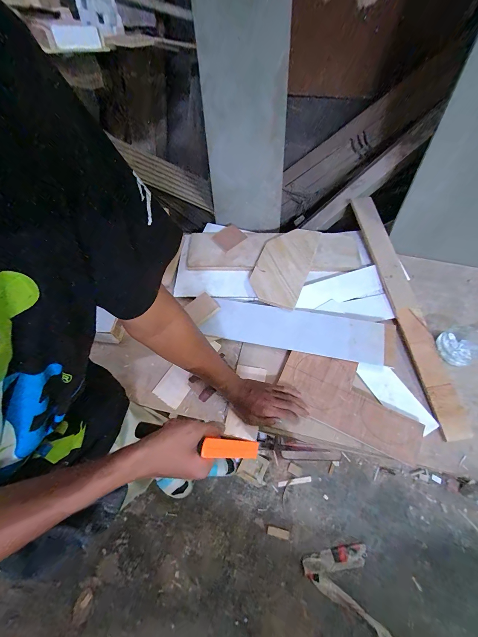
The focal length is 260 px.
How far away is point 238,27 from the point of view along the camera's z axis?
0.644m

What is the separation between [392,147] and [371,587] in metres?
1.532

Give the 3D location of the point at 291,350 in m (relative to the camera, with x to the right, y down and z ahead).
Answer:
(0.126, 0.077, 0.607)

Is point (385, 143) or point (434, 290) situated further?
point (385, 143)

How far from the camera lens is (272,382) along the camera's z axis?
1.942 feet

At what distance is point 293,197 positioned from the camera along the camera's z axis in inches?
42.65

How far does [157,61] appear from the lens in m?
0.762

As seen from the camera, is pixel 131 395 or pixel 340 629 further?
pixel 340 629

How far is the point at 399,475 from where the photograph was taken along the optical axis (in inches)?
43.96

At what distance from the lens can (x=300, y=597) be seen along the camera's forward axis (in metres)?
0.941

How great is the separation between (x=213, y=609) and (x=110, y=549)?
0.484m

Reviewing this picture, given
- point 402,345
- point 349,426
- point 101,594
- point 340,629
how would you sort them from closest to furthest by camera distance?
point 349,426 → point 402,345 → point 340,629 → point 101,594

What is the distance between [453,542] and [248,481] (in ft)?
2.765

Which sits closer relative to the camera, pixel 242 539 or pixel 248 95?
pixel 248 95

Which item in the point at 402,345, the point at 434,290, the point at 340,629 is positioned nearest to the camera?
the point at 402,345

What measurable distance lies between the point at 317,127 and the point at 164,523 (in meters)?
1.707

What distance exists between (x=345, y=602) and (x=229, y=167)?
5.277ft

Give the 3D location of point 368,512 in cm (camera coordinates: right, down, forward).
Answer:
(55.6, 83.5, 106.0)

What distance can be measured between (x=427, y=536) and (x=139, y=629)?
1.192 meters

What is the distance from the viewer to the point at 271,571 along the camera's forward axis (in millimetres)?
998

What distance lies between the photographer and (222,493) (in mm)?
1154

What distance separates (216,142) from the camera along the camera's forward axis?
820mm

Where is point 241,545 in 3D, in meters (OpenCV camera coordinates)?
(0.012, 0.968, 1.059)
